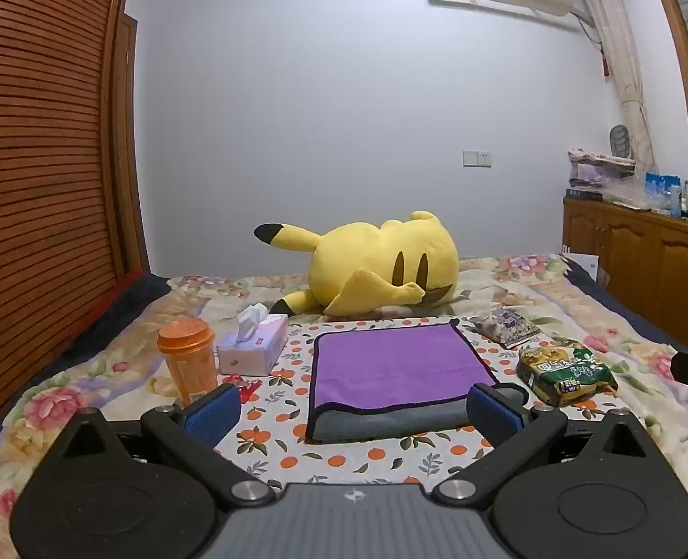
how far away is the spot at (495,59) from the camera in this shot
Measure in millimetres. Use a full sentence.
The estimated depth of the spot at (495,59) from the camera is 1647 mm.

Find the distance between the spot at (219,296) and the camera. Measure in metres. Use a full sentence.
From the viewpoint of this photo, the spot at (219,296) is 1.034 m away.

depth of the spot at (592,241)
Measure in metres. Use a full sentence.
The spot at (592,241) lies at roughly 1.590 m from the camera.

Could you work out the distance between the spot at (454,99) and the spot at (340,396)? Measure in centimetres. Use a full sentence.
The real-world distance between the spot at (454,99) and the spot at (340,396) is approximately 182.4 cm.

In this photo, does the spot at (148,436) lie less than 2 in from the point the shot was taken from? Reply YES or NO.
NO

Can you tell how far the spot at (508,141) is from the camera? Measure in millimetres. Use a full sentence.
The distance from the camera to the spot at (508,141) is 1781 mm.

